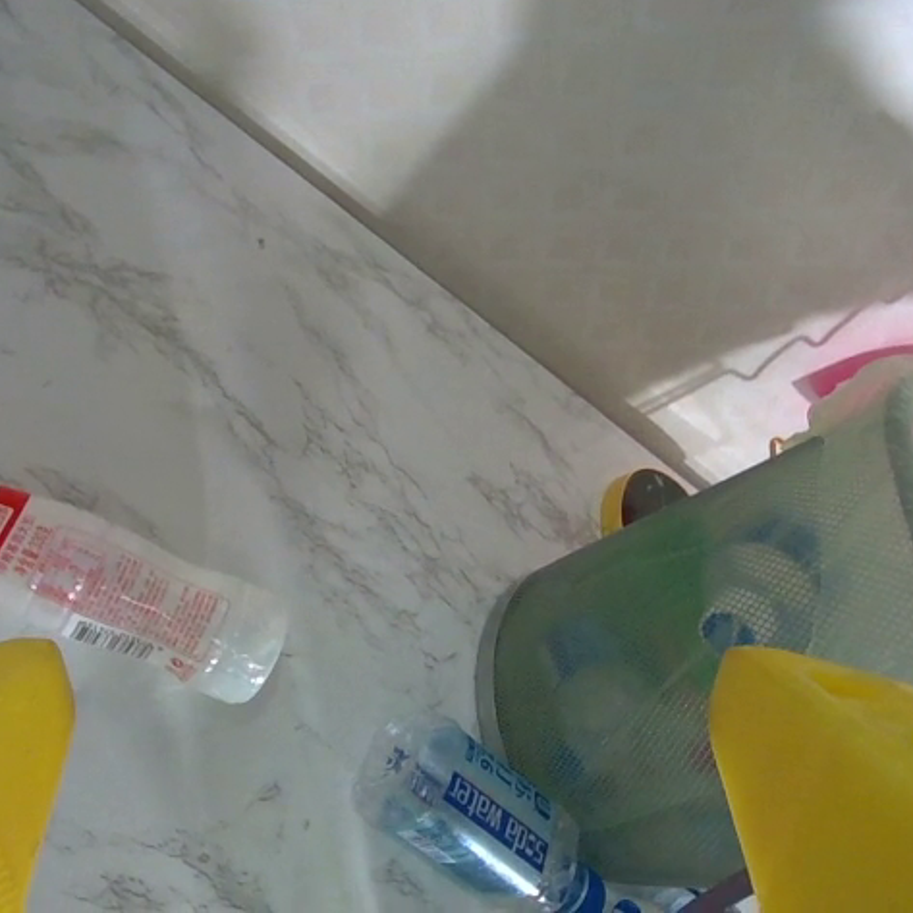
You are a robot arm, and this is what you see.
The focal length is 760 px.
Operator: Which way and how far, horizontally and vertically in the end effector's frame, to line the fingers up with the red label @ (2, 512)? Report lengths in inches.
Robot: 6.5 to the left, then 4.2 down
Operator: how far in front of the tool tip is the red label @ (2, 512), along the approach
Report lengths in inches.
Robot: 7.5
